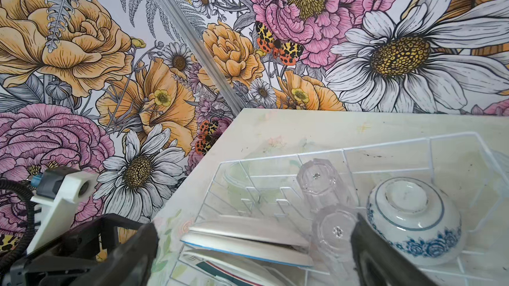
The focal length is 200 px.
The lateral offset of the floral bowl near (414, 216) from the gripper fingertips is 0.207 m right.
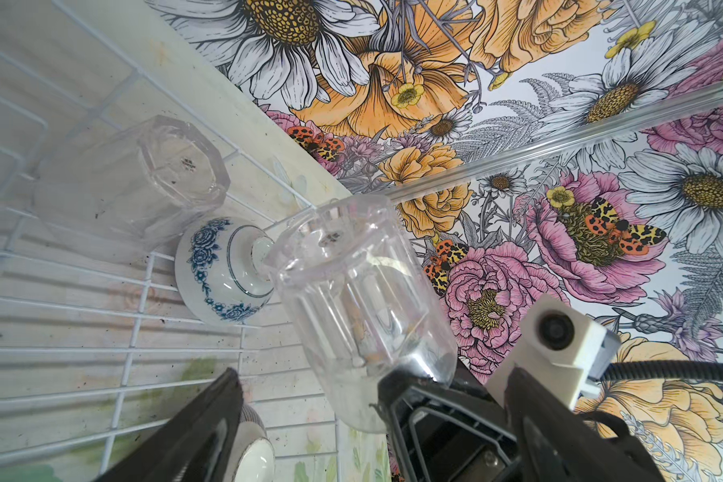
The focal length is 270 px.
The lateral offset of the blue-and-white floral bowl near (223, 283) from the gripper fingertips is 0.141 m left.
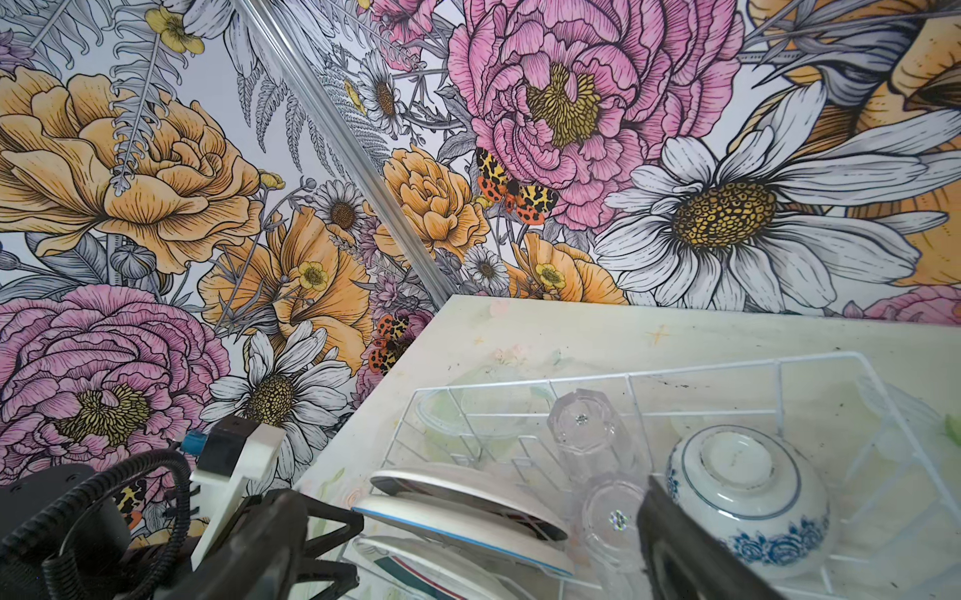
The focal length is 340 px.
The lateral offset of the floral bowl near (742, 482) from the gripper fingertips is 0.208 m right.
